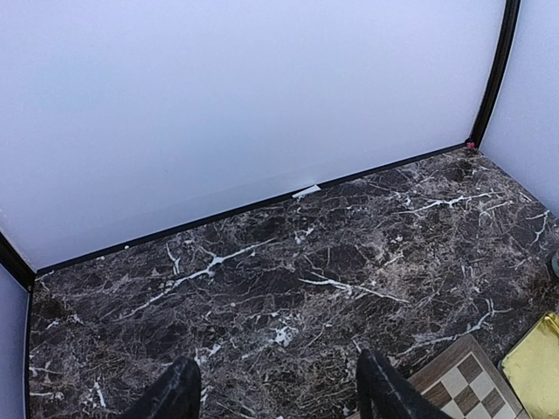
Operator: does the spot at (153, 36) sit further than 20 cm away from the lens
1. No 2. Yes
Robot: 2
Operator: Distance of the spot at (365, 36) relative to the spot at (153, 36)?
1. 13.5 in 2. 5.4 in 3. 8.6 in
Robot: 1
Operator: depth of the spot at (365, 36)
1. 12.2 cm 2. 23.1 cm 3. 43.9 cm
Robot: 3
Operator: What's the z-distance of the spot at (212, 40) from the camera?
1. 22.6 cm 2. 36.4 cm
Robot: 2
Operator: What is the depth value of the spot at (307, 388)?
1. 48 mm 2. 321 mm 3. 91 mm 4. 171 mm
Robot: 2
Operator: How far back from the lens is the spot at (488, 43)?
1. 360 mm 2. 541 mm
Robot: 2
